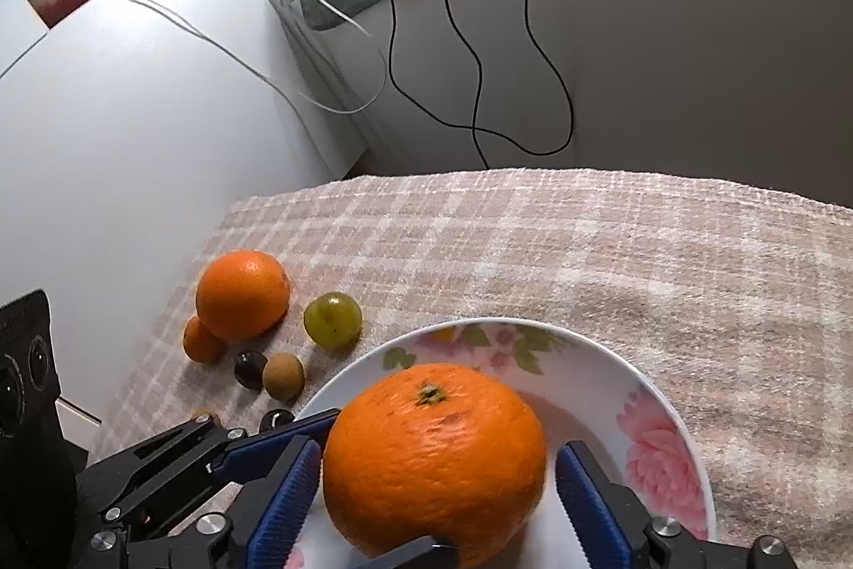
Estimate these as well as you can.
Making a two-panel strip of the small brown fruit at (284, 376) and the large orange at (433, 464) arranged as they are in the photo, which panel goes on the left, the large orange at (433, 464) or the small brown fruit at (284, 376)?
the small brown fruit

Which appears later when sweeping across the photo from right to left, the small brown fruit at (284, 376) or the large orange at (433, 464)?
the small brown fruit

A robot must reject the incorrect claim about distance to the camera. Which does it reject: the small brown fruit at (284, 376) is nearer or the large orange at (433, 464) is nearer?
the small brown fruit is nearer

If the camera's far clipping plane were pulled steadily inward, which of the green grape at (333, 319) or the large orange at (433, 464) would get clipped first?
the green grape

